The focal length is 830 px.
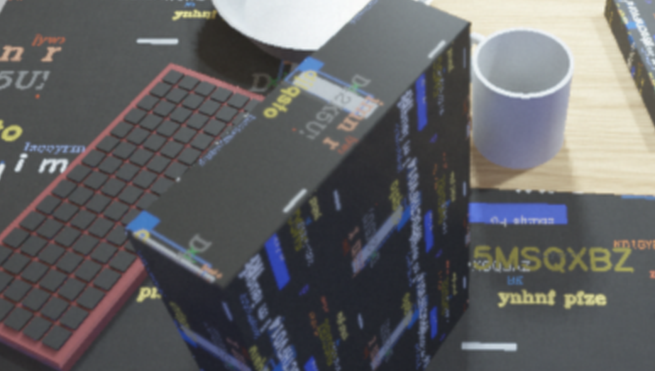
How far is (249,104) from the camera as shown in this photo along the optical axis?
0.80m

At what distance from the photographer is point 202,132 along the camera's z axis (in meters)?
0.79

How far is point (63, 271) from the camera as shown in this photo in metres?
0.71

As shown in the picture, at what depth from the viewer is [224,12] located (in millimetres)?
851

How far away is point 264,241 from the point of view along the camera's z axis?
0.36 meters

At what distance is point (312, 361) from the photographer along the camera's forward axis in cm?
44.8
